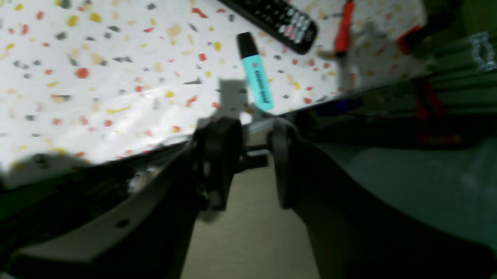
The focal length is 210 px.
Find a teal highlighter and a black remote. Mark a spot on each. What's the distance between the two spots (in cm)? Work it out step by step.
Teal highlighter: pixel (256, 73), depth ≈ 28.7 cm
Black remote: pixel (279, 19), depth ≈ 28.5 cm
Offset in the image plane ≈ 7.9 cm
Depth offset = 28.7 - 28.5 = 0.2 cm
Total distance = √(offset in the image plane² + depth offset²) = √(7.9² + 0.2²) = 7.9 cm
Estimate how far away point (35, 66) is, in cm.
22.3
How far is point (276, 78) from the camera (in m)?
0.297
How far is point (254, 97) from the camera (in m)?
0.297
